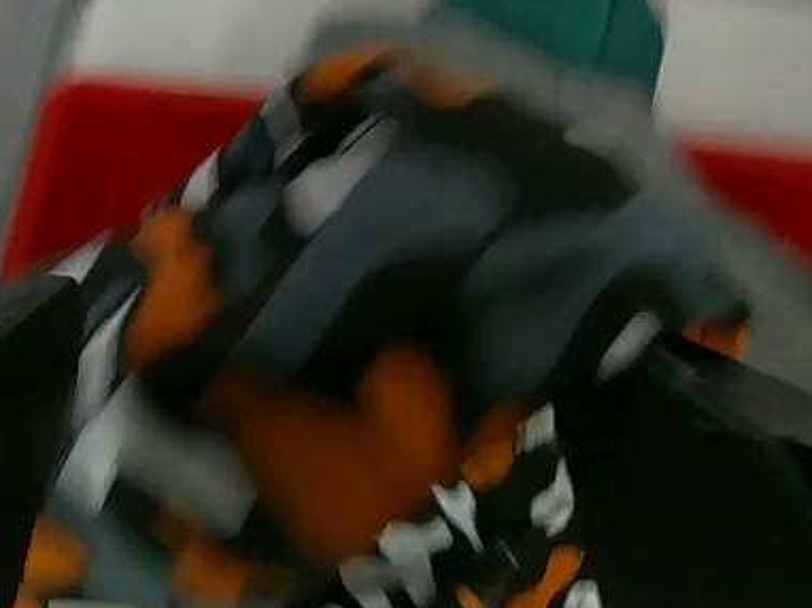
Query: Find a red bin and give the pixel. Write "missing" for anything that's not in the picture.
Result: (107, 160)
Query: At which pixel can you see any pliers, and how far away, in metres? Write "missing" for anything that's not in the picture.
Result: missing
